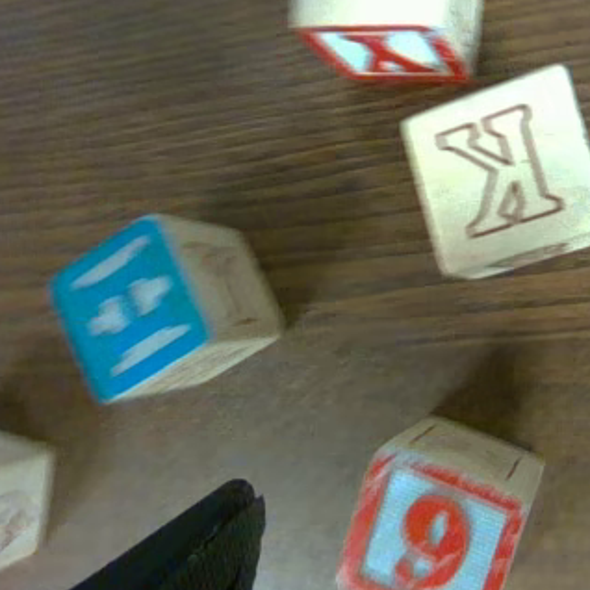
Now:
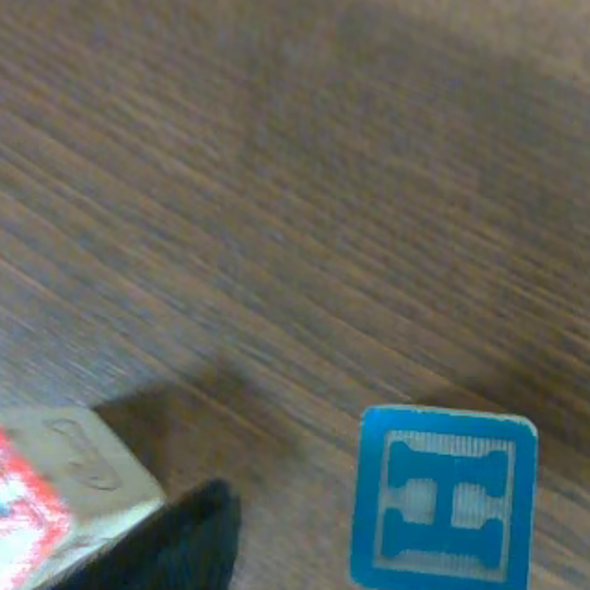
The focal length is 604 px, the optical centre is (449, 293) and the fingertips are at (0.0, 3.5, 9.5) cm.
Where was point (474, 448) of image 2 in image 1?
[128, 255]
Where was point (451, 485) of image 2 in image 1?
[127, 289]
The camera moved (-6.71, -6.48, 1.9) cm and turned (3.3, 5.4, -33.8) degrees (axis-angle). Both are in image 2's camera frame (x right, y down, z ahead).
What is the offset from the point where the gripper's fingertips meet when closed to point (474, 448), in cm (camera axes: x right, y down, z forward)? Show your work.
Same point in image 1: (128, 255)
Lens distortion: small
With the camera's turn undone = (128, 255) rotated by (-3.3, -5.4, 33.8) degrees = (128, 91)
Disparity in y = 91 − 448 = -357 px
Pixels from centre = 91 − 293 = -202 px
Depth = (focal length × move down − pixels from centre × move ahead) ÷ disparity = (604 × (-6.48) − (-202) × 1.9) ÷ (-357) = (-3913.92 − (-383.8)) ÷ (-357) = -3530.12 ÷ (-357) = 9.9 cm
Right of the camera = (x − centre x) × depth ÷ focal length = (474 − 449) × 9.9 ÷ 604 = 0.4 cm
Down from the camera = (y − centre y) × depth ÷ focal length = (448 − 293) × 9.9 ÷ 604 = 2.5 cm
From the fingertips = (right, down, depth) − fingertips = (0.4, 2.5, 9.9) − (0.0, 3.5, 9.5) = (0.4, -1.0, 0.4) cm
Would closing now pinch that exact spot? maybe
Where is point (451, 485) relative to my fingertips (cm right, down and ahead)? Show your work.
Same point in image 1: (127, 289)
Lens distortion: small
With the camera's turn undone = (127, 289) rotated by (-3.3, -5.4, 33.8) degrees = (106, 119)
Disparity in y = 119 − 485 = -366 px
Pixels from centre = 119 − 293 = -174 px
Depth = (focal length × move down − pixels from centre × move ahead) ÷ disparity = (604 × (-6.48) − (-174) × 1.9) ÷ (-366) = (-3913.92 − (-330.6)) ÷ (-366) = -3583.32 ÷ (-366) = 9.8 cm
Right of the camera = (x − centre x) × depth ÷ focal length = (451 − 449) × 9.8 ÷ 604 = 0.0 cm
Down from the camera = (y − centre y) × depth ÷ focal length = (485 − 293) × 9.8 ÷ 604 = 3.1 cm
From the fingertips = (right, down, depth) − fingertips = (0.0, 3.1, 9.8) − (0.0, 3.5, 9.5) = (0.0, -0.4, 0.3) cm
Would closing now pinch that exact spot? yes
